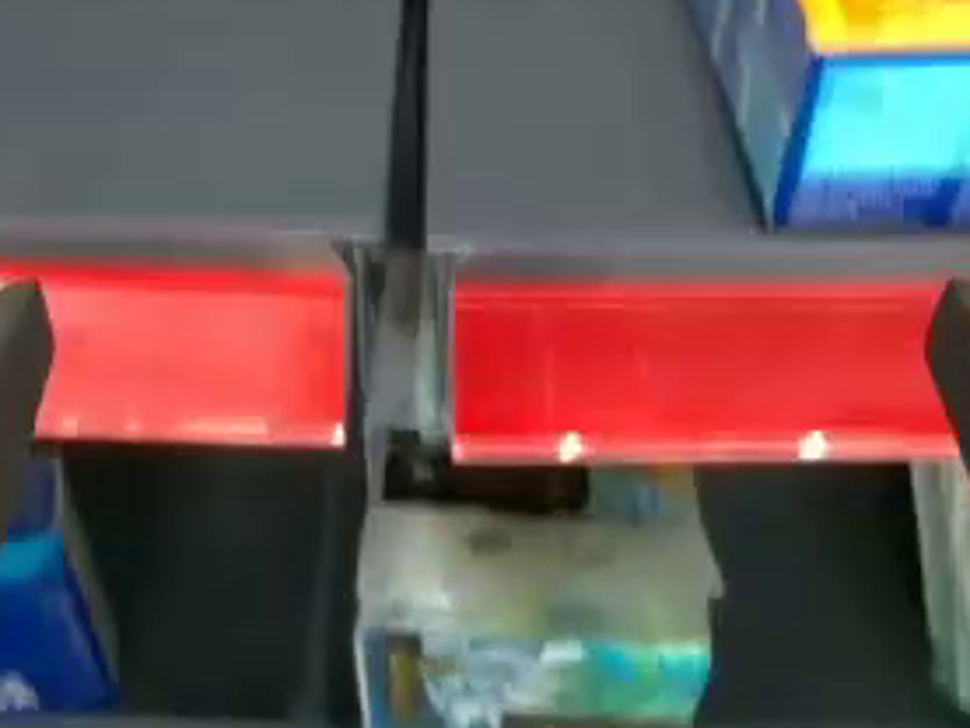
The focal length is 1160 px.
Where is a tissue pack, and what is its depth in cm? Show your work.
Location: (534, 617)
Endpoints: (355, 638), (708, 664)
Size in the image = sqrt((708 - 355)^2 + (664 - 638)^2) = 354 px
Actual size: about 13.3 cm
Depth = focal length * actual size / size in the image = 1160 * 13.3 / 354 = 43.6 cm
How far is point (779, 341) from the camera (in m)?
0.249
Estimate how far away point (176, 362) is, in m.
0.253
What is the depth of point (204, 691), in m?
0.635
